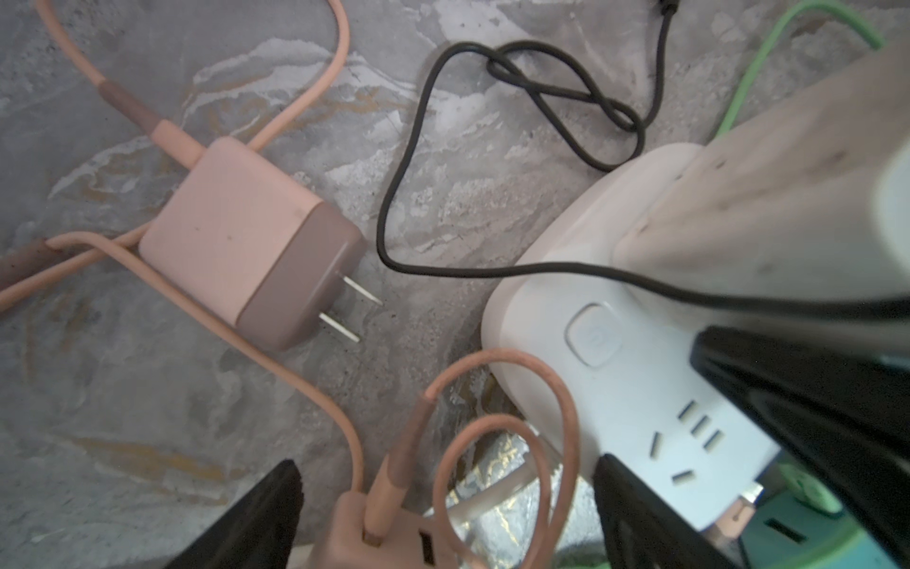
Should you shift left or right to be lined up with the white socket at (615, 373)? right
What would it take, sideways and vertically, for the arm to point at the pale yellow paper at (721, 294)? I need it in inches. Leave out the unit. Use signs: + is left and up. Not in the image.
